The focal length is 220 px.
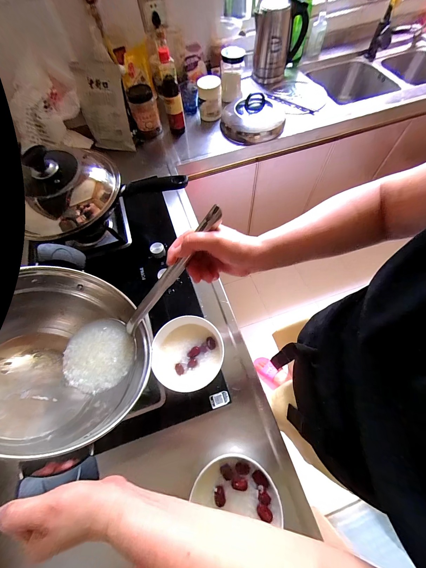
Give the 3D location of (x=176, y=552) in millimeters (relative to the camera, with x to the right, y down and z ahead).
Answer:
(-34, 250, 209)

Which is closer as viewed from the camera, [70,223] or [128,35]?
[70,223]

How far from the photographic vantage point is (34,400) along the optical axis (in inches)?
15.31

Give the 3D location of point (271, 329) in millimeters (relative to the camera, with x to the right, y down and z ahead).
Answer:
(345, 270, 1336)

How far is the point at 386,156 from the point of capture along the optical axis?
1148mm

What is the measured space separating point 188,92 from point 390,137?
0.93 m

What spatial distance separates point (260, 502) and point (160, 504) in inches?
8.51

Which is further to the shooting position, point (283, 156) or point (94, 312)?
point (283, 156)

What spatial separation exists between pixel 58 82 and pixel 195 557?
3.669ft

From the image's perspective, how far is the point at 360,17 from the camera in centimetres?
104.0

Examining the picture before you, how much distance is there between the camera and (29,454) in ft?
0.81

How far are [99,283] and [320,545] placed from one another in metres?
0.46

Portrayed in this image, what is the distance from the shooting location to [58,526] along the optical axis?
0.21 metres

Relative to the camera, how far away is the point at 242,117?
821mm

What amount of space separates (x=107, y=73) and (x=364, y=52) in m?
1.24

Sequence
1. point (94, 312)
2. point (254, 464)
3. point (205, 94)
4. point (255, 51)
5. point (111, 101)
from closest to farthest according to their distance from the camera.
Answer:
point (254, 464) < point (94, 312) < point (111, 101) < point (205, 94) < point (255, 51)

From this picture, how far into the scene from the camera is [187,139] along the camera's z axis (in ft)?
2.85

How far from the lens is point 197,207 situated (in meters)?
1.04

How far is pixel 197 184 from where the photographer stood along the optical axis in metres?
0.94

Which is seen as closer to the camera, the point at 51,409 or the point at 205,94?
the point at 51,409

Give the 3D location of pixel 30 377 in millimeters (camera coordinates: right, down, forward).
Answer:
(-327, 167, 402)

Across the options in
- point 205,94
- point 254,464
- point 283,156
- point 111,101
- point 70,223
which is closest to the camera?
point 254,464

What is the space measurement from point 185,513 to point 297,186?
1285 millimetres
